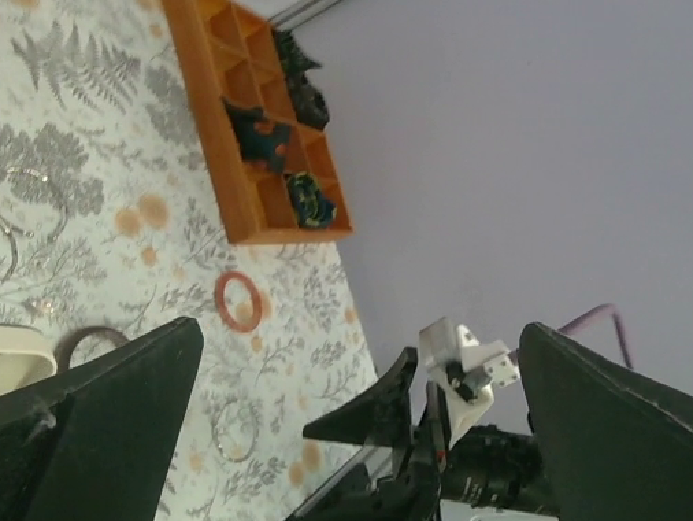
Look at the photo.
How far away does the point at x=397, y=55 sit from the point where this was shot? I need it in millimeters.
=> 905
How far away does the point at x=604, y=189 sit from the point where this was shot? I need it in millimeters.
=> 778
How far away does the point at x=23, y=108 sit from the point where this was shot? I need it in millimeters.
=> 476
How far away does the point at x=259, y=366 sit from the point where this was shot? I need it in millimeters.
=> 645
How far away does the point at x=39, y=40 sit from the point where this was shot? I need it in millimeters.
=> 513
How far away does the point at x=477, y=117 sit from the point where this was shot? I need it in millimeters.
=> 855
